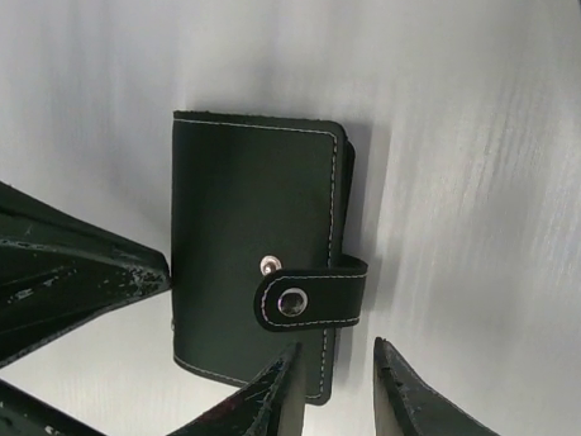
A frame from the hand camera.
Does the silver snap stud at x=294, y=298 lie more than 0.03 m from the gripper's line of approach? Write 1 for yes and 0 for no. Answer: 0
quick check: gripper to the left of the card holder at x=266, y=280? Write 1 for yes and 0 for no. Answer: 0
